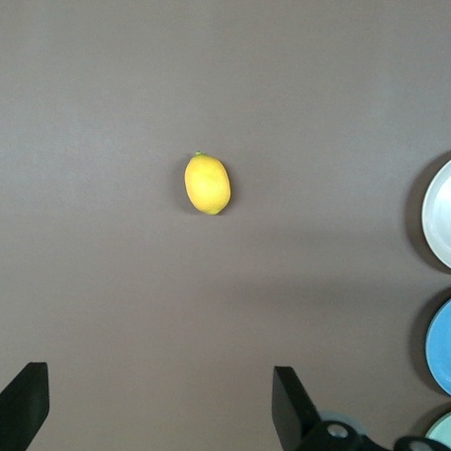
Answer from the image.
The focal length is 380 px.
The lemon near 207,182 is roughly 2.4 inches across.
